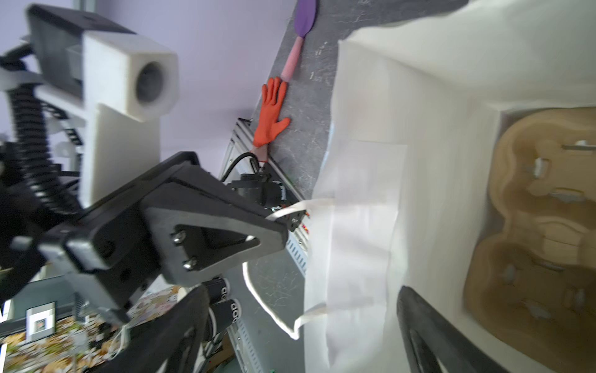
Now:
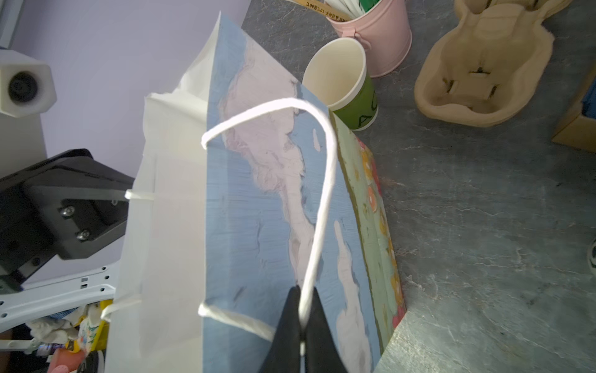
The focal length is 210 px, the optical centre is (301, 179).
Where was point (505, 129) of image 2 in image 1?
out of view
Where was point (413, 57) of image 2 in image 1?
out of view
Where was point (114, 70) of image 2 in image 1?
out of view
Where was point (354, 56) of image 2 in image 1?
out of view
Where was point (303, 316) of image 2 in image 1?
moved
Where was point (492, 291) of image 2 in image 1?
out of view
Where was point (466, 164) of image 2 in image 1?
out of view
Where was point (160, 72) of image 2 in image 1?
out of view
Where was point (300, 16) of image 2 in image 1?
out of view
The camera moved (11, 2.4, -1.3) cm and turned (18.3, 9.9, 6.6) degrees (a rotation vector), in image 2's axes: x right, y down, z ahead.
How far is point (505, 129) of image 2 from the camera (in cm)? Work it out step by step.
In image 1: out of view, so can't triangulate
Depth by eye ≈ 24.3 cm
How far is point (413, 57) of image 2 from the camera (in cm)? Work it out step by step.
In image 1: out of view, so can't triangulate
Depth by eye ≈ 31.9 cm
